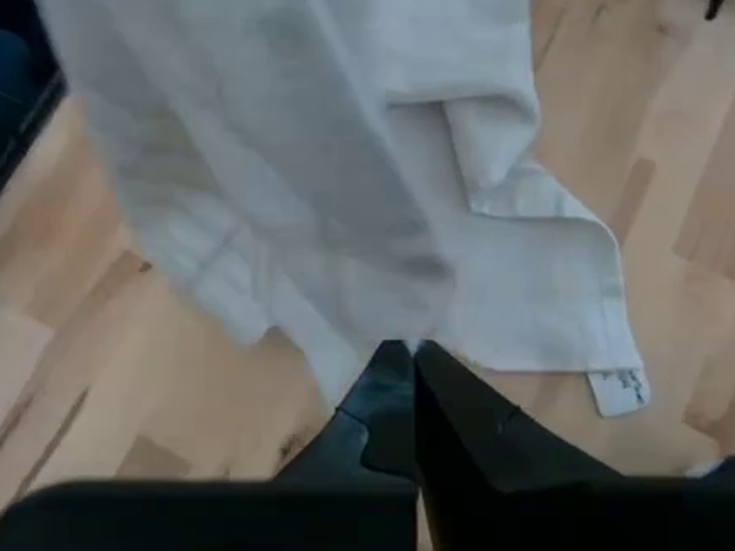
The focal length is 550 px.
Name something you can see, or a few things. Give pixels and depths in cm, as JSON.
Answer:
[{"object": "small label", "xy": [622, 386], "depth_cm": 36.0}]

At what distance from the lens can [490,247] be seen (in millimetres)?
382

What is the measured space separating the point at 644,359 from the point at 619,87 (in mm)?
199

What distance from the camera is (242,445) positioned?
0.368 m

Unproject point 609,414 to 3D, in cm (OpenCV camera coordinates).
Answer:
(15.7, 9.1, 35.7)

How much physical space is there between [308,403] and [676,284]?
26.3 centimetres

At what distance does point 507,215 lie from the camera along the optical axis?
0.386 metres

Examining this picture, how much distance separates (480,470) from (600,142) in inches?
15.30

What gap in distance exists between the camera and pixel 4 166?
411mm

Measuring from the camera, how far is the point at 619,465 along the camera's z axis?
35.1 centimetres

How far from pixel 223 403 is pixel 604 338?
10.28 inches

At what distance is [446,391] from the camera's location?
8.0 centimetres

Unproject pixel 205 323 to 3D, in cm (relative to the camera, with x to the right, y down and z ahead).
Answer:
(-11.6, 3.4, 38.5)

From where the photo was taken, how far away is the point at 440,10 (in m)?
0.416

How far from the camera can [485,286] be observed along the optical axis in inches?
14.83
